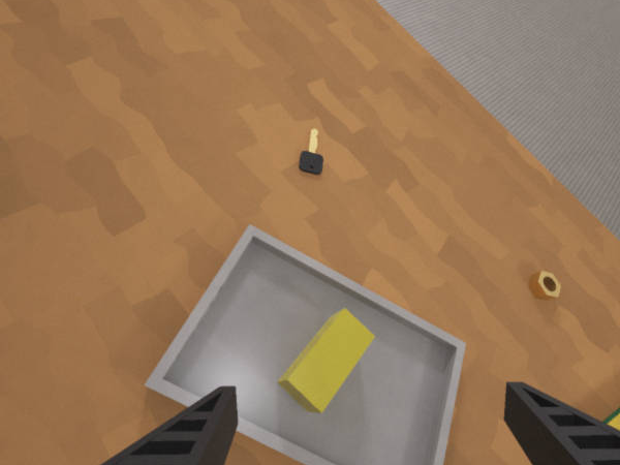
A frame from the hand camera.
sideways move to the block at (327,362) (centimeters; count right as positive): -1.4
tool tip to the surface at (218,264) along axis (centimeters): 17.8
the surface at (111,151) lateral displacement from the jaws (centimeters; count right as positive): -18.9
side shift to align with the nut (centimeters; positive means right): 21.7
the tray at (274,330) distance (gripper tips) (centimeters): 17.7
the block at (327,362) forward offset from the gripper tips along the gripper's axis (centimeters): 12.7
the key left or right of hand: left
